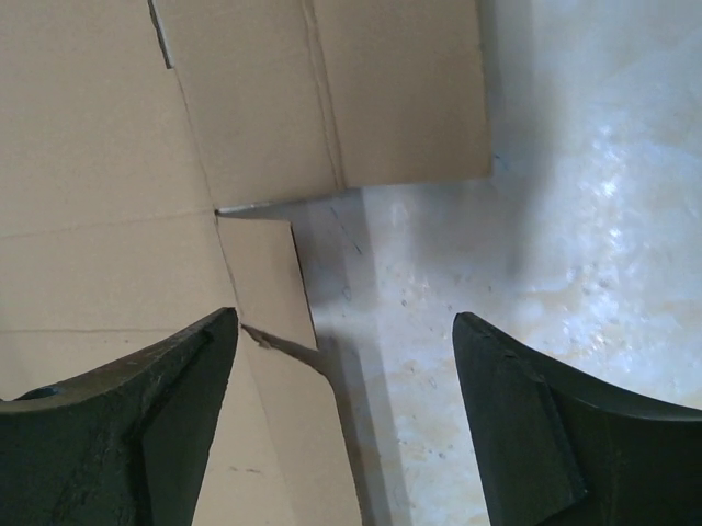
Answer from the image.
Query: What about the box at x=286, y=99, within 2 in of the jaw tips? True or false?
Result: False
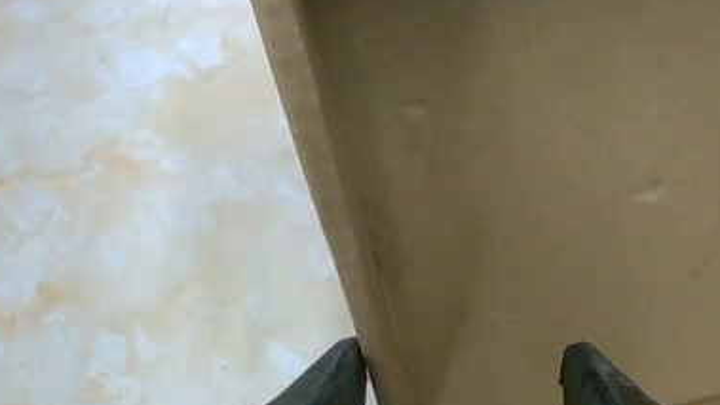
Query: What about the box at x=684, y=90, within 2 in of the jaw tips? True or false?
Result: False
